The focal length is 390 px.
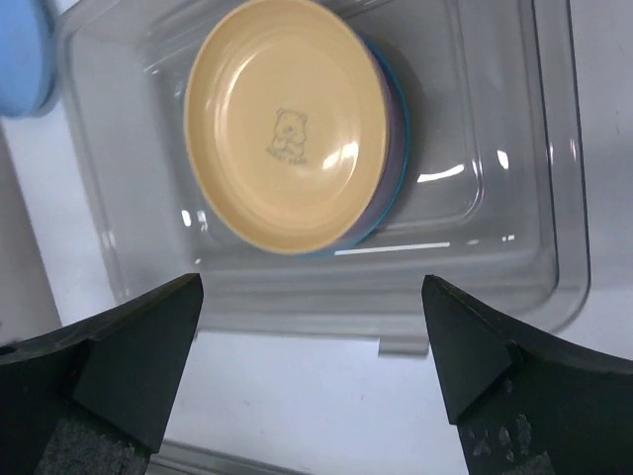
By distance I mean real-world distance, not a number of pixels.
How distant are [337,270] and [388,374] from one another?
0.11 m

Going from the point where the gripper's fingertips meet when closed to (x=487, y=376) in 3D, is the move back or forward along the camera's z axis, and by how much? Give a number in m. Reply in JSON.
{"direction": "back", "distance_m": 0.059}

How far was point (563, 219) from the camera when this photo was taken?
27.8 centimetres

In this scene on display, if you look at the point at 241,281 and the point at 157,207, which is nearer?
the point at 241,281

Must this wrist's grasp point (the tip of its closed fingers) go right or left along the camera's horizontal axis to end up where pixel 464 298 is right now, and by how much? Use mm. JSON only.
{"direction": "right", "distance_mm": 47}

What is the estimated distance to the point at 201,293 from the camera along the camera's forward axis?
154 mm

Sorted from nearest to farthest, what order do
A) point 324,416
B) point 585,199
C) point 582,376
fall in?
point 582,376 < point 585,199 < point 324,416

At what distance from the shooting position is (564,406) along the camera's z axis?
6.1 cm

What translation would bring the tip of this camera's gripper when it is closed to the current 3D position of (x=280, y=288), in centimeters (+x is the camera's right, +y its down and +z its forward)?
(-4.2, 3.8, 26.4)

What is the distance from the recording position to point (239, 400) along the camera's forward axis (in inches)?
18.94

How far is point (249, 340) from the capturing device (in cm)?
45.1

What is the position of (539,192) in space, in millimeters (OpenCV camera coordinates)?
(157, -31, 282)

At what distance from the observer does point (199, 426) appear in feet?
1.75

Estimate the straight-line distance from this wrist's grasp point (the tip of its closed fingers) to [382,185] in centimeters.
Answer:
16.2

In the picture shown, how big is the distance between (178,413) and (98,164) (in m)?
0.36

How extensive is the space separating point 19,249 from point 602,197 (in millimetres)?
827

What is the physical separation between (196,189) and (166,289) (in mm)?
339

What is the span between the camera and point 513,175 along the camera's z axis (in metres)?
0.29

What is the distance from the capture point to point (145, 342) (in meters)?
0.10

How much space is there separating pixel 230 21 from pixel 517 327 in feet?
1.00

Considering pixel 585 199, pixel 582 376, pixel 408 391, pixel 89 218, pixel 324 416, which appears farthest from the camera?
pixel 89 218

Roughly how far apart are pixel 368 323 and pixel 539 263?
158mm

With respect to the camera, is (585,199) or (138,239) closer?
(585,199)

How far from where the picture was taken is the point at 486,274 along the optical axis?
1.021ft

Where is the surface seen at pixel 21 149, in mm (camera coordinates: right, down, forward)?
(-477, -133, 602)

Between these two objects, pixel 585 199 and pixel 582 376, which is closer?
pixel 582 376

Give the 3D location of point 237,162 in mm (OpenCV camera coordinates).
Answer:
(-81, -67, 360)
